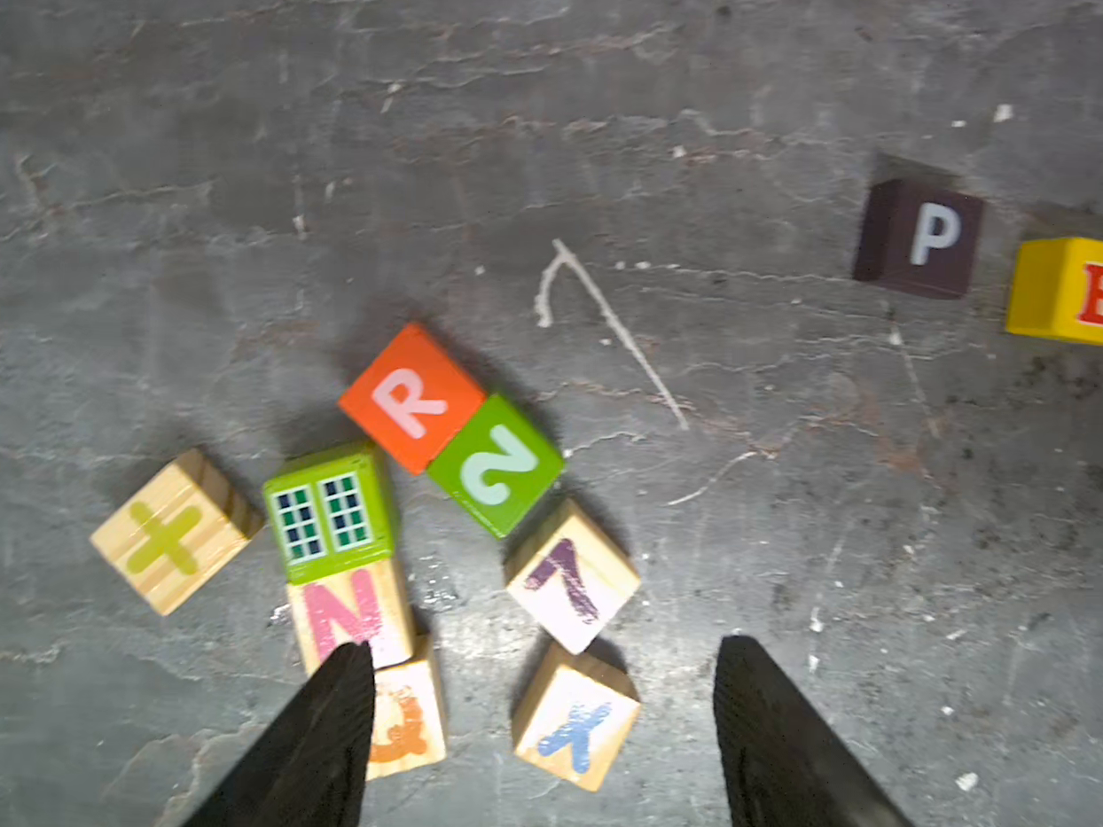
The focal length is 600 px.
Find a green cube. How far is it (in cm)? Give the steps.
Pixel: (496, 467)
Endpoints: (462, 507), (533, 427)
Apparent size = √((533 - 462)² + (507 - 427)²) = 107 px
True size ≈ 2.9 cm
Depth = focal length · true size / apparent size = 600 · 2.9 / 107 = 16.3 cm
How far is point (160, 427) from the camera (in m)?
0.172
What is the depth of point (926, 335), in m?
0.199
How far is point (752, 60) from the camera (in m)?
0.186
